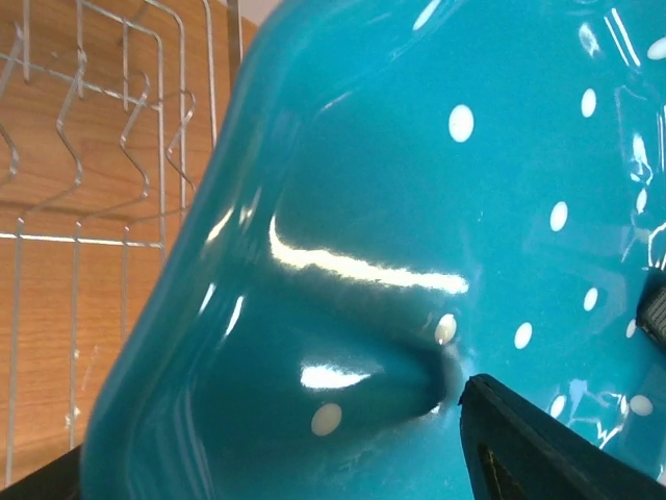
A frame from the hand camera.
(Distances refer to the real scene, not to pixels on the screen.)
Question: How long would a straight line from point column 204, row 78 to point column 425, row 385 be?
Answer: 37.3 cm.

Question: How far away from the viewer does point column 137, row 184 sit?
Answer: 31.9 cm.

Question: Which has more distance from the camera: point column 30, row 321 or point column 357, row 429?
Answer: Point column 30, row 321.

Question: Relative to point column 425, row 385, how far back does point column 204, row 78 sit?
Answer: 28.3 cm.

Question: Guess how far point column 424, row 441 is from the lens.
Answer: 10.1 cm.

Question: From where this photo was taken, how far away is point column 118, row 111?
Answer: 31.6 cm.

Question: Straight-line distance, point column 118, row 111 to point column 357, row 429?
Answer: 32.0 cm.

